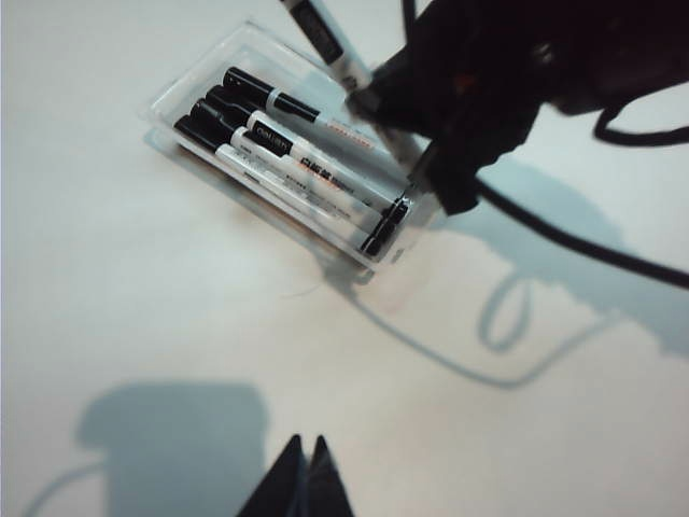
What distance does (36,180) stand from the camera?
0.28 m

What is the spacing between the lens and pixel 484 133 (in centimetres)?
15.8

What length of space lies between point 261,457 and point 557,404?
0.16m

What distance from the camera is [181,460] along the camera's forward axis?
236 millimetres

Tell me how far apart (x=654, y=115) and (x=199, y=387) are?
1.217ft

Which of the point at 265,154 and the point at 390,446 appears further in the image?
the point at 265,154

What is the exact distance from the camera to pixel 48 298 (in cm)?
25.7

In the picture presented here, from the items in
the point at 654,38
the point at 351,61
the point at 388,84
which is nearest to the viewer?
the point at 654,38

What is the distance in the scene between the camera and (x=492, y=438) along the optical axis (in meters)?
0.26

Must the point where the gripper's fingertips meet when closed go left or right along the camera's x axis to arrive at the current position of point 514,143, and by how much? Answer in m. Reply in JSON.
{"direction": "right", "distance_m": 0.066}

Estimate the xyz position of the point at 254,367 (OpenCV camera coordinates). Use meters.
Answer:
(-0.052, 0.057, 0.258)

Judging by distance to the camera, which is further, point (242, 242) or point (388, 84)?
point (242, 242)

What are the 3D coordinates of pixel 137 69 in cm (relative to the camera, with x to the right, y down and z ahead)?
(-14.2, -12.5, 32.3)

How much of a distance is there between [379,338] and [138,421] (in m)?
0.13

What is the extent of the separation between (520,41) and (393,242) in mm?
138

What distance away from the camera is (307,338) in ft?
0.88

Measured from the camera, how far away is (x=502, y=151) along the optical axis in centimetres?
17.1

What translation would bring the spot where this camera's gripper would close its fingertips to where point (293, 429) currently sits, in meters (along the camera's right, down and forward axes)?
(-0.021, 0.048, 0.153)

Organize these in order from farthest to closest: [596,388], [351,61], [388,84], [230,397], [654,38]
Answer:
[596,388]
[230,397]
[351,61]
[388,84]
[654,38]

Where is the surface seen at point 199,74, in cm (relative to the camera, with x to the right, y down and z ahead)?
(-10.0, -12.0, 31.9)

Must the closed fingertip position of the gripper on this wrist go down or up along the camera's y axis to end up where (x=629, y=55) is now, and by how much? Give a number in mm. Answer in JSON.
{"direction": "up", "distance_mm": 96}

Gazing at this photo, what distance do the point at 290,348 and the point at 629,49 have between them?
0.20 meters

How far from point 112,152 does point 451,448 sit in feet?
0.85

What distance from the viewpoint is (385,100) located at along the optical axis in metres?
0.19

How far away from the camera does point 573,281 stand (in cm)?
30.4

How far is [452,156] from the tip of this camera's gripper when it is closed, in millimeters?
99
